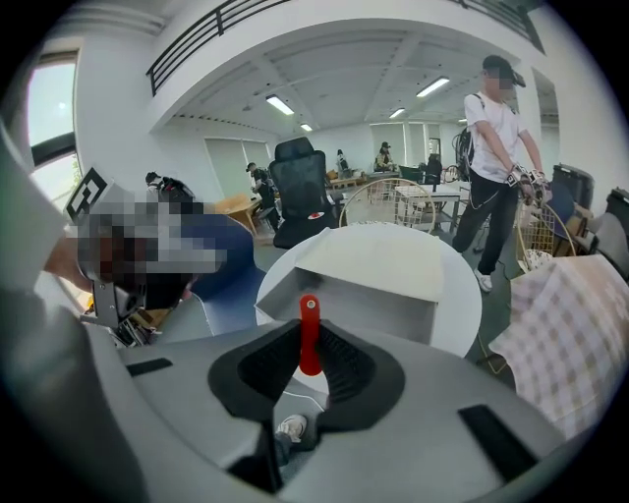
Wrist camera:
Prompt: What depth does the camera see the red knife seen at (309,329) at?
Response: 0.3 ft

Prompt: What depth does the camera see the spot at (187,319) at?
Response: 3.8 ft

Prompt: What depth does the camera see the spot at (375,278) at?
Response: 0.7 ft

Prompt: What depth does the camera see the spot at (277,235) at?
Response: 3.8 ft

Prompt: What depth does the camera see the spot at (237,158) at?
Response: 11.3 ft

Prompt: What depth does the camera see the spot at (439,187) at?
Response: 4.5 ft

